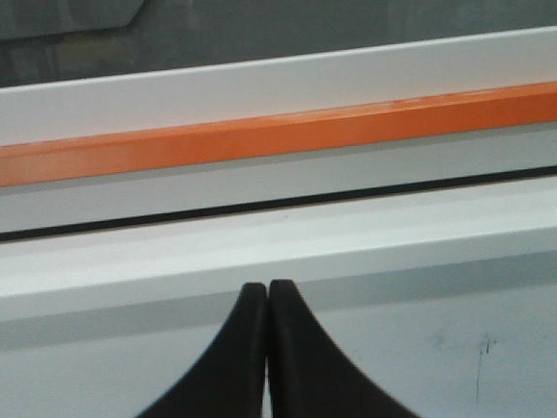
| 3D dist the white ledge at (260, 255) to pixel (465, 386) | 19.2 centimeters |
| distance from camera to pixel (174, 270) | 29.7 centimeters |
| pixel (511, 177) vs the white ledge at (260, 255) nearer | The white ledge at (260, 255) |
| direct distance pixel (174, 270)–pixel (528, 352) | 26.4 centimeters |
